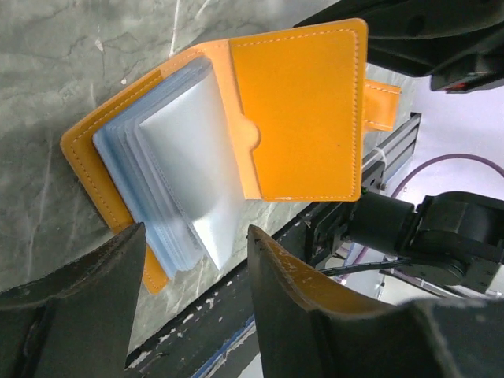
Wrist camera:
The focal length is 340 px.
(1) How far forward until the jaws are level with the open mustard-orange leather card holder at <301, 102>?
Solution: ~0.058 metres
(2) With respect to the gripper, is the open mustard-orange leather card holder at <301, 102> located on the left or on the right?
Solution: right
